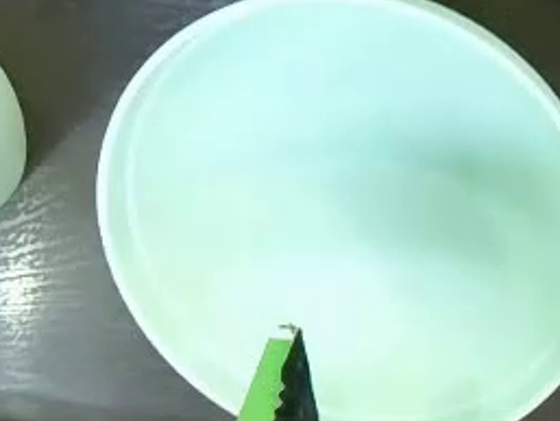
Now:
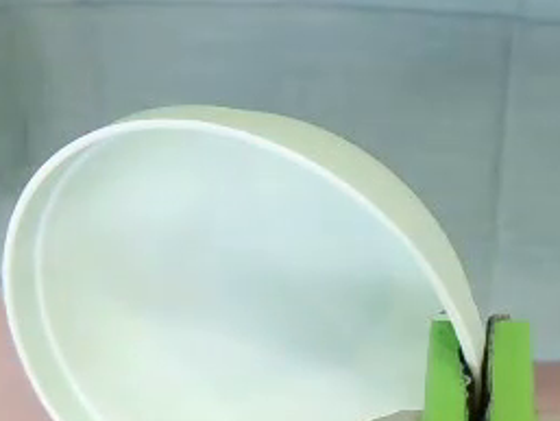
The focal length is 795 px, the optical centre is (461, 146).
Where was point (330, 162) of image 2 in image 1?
moved
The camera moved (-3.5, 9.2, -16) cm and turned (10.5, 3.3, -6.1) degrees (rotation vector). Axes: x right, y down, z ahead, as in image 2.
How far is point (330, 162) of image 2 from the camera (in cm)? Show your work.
Match in image 1: it moved, so can't triangulate
Depth ≈ 13.3 cm
